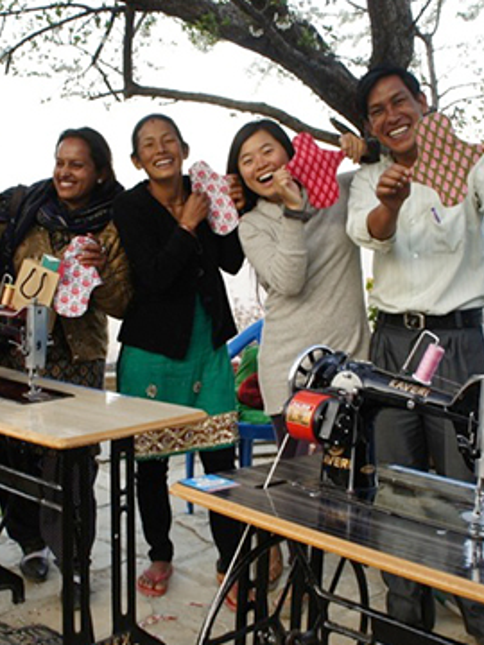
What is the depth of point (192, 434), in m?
3.023
